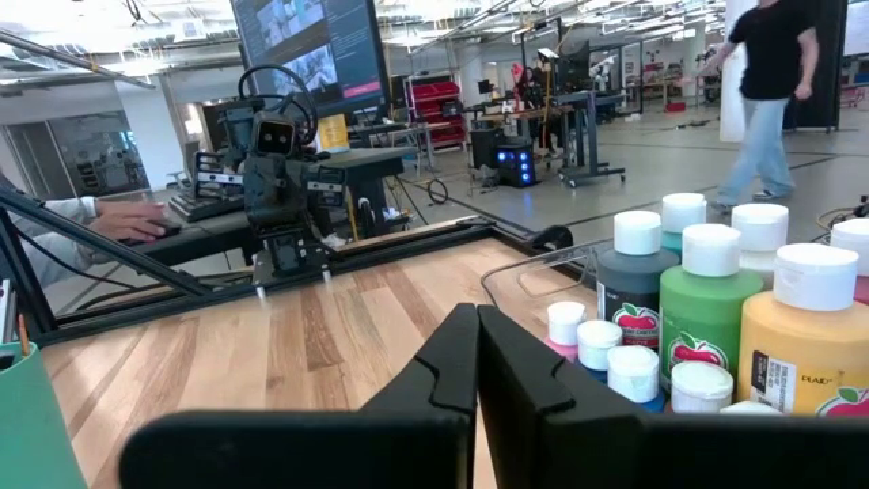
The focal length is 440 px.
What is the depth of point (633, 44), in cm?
595.0
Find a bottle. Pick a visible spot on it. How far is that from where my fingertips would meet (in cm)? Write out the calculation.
Where the fingertips would meet: at (477, 323), depth ≈ 10.9 cm
Bottle: at (708, 287), depth ≈ 22.6 cm
Forward = object depth - fingertip depth = 22.6 - 10.9 = 11.7 cm
Right of the fingertips ≈ 13.0 cm
Down from the fingertips ≈ 0.2 cm
Total distance = √(forward² + right² + down²) = √(11.7² + 13.0² + 0.2²) = 17.5 cm
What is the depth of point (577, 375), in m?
0.07
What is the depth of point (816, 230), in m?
2.84
